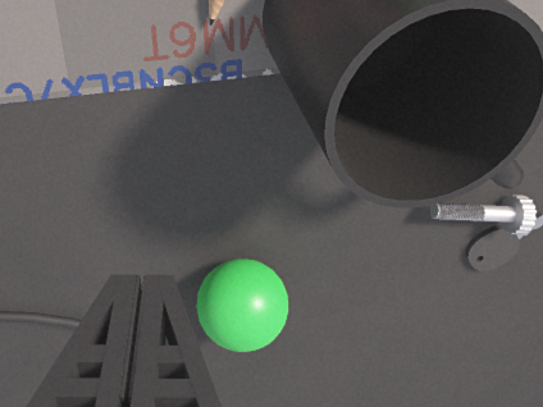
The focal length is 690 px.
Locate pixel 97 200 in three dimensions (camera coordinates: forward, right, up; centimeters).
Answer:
(29.6, -7.5, 0.1)

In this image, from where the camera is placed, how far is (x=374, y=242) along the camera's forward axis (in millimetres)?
352

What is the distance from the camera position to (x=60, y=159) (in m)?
0.279

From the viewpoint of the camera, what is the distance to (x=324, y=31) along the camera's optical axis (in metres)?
0.208

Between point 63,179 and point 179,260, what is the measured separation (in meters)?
0.072

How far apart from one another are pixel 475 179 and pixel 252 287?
0.117 m

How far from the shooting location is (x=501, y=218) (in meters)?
0.343

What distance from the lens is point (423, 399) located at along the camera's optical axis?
44.9 centimetres

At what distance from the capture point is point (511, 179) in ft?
0.808

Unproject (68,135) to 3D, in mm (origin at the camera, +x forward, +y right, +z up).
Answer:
(273, -82, 28)

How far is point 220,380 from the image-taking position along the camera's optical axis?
15.39 inches

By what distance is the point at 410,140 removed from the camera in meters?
0.255

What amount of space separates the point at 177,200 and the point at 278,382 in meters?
0.150
